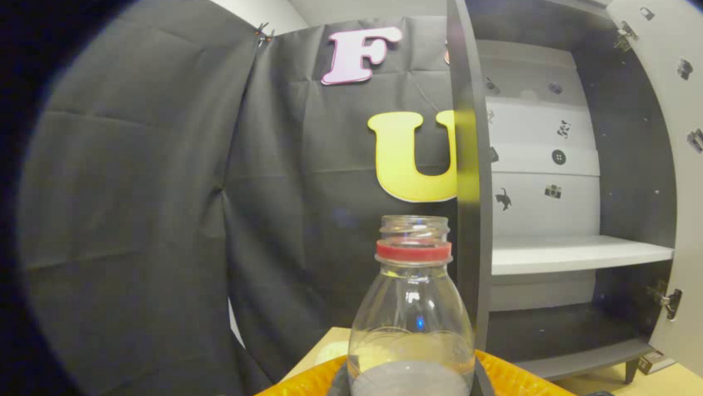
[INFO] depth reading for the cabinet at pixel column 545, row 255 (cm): 30.2
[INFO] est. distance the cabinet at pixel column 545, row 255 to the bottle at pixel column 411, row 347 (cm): 33.6
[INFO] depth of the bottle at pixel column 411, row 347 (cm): 8.9
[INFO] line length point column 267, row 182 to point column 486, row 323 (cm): 75.7
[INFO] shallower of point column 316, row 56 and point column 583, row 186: point column 583, row 186
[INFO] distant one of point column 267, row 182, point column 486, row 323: point column 267, row 182
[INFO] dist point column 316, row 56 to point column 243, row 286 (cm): 97.3
